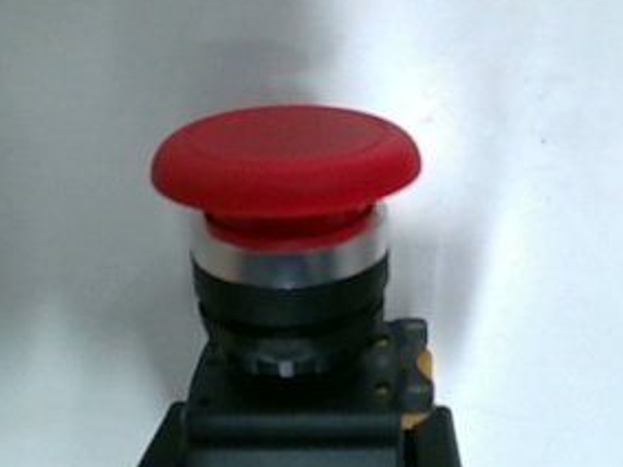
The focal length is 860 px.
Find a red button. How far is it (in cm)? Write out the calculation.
Location: (285, 177)
Edge pixels: (152, 177), (414, 177)
Span in the image = 414 - 152 = 262 px
Actual span ~ 4.1 cm
Depth = focal length * actual span / span in the image = 860 * 4.1 / 262 = 13.5 cm
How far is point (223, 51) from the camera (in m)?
0.25
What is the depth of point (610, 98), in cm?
27.9
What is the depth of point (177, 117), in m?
0.25
